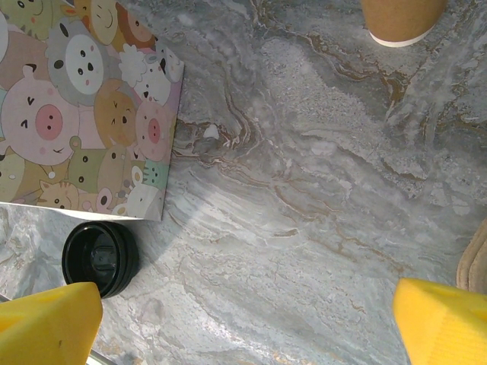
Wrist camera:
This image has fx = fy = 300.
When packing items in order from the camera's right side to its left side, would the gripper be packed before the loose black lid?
Yes
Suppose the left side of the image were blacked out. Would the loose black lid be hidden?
Yes
